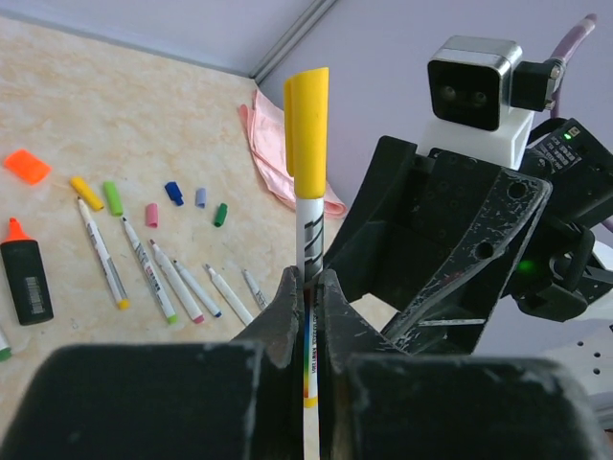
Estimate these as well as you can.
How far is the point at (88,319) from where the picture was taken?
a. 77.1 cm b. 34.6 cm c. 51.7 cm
b
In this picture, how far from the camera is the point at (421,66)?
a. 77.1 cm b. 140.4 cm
a
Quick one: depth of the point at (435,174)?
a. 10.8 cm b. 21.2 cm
b
